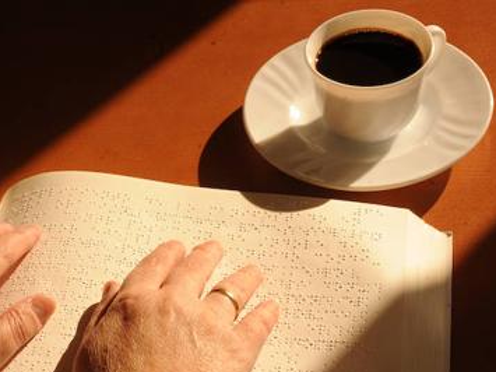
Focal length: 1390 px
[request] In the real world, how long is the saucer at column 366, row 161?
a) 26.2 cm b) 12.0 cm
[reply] b) 12.0 cm
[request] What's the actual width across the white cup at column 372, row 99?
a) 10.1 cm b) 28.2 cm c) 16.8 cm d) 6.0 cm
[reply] d) 6.0 cm
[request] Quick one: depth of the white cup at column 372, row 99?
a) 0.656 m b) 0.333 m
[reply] a) 0.656 m
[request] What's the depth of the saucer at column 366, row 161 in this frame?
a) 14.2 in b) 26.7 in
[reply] b) 26.7 in
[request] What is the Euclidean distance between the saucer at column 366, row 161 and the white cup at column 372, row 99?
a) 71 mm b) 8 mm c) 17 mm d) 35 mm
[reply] d) 35 mm
